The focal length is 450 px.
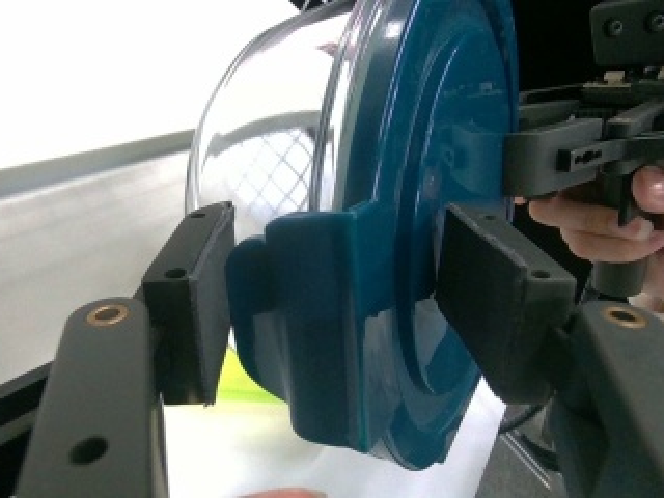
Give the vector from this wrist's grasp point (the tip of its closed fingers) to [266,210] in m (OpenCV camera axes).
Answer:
(-0.018, -0.006, 0.020)

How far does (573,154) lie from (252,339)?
0.135 meters

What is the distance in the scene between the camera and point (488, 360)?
0.306 feet

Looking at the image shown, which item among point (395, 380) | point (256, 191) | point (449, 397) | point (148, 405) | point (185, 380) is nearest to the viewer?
point (148, 405)

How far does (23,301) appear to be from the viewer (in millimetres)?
288

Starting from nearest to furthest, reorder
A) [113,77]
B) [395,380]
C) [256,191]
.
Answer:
[395,380]
[256,191]
[113,77]

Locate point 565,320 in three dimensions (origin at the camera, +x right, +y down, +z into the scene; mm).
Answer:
(41, 13, 81)

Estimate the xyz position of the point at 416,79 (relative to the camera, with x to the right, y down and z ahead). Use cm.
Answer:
(1.8, -3.7, 10.1)

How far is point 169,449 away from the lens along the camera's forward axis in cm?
29.9

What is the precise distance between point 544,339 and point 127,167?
1.334 feet

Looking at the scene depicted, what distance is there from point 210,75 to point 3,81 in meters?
0.257

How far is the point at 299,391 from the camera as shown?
0.100m

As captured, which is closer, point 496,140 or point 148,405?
point 148,405

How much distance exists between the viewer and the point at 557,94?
25.8 cm

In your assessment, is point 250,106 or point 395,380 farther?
point 250,106

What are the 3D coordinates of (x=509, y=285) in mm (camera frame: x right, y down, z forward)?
(33, 7, 85)

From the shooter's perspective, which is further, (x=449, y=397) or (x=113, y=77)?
(x=113, y=77)

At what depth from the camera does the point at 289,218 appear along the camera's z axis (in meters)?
0.089

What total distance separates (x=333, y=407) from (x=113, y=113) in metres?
0.451

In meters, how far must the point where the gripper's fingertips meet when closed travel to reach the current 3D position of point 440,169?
0.037

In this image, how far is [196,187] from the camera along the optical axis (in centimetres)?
15.6

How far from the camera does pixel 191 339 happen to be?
0.257 feet

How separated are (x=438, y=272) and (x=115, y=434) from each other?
8.8 centimetres

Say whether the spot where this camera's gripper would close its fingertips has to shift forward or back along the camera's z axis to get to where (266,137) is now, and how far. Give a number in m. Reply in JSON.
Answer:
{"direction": "forward", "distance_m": 0.025}

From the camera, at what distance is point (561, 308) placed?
8.0 cm

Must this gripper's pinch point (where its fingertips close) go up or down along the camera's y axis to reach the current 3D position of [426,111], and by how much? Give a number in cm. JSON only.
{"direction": "up", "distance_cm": 2.7}
